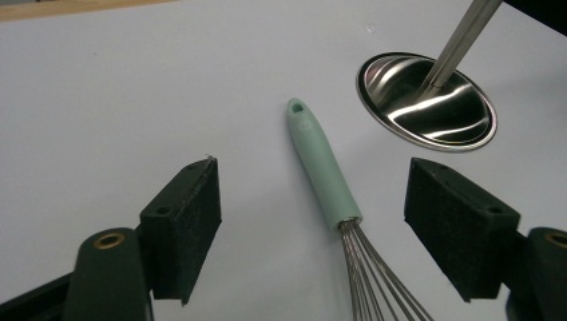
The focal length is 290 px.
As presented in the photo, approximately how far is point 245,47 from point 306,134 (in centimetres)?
15.2

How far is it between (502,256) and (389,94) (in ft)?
0.808

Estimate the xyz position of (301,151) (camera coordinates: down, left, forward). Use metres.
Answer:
(-0.007, -0.014, 0.222)

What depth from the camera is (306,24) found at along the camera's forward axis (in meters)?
0.361

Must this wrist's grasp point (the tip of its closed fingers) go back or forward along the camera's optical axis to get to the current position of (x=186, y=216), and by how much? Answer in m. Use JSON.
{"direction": "back", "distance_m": 0.040}

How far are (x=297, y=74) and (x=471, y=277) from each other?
0.259m

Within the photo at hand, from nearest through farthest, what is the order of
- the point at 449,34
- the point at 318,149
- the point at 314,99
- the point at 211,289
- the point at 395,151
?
1. the point at 211,289
2. the point at 318,149
3. the point at 395,151
4. the point at 314,99
5. the point at 449,34

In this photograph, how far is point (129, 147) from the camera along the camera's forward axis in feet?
0.727

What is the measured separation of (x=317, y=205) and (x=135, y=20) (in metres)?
0.289

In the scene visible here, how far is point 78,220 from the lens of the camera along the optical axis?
185 mm

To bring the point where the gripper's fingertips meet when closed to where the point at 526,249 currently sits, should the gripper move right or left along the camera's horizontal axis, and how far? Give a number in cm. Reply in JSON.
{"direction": "right", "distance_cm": 4.4}

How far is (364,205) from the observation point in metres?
0.218

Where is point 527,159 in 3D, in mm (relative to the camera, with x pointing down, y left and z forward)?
(-1, -225, 266)

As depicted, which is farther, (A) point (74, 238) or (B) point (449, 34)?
(B) point (449, 34)

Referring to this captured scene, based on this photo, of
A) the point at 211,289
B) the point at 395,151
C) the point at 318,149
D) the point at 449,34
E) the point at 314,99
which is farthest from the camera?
the point at 449,34

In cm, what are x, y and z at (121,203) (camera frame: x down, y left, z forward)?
(2.9, 11.0, 19.5)

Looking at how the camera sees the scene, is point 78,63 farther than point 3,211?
Yes

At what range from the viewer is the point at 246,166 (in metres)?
0.225

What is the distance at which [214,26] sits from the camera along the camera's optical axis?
334 mm

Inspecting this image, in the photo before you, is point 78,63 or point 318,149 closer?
point 318,149

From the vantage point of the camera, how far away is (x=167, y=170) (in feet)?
0.703

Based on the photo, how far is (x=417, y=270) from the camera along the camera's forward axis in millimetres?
193

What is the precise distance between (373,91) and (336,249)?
17.1cm

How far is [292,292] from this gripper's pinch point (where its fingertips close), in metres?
0.095

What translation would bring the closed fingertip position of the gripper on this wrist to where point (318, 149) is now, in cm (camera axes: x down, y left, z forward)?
(-1.6, -1.6, 10.0)

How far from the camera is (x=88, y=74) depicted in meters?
0.262

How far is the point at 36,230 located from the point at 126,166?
6.4 cm
